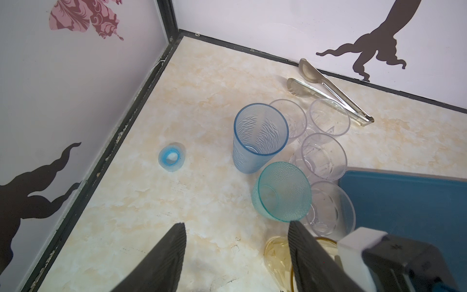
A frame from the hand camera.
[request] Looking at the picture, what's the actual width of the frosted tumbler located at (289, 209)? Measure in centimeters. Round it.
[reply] I'd put it at 8 centimeters.
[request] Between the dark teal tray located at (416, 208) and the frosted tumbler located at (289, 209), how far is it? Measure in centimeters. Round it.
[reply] About 34 centimeters apart.
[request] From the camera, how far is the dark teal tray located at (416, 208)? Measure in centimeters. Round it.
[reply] Maybe 35 centimeters.
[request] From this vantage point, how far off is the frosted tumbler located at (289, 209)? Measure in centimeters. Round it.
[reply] About 23 centimeters.
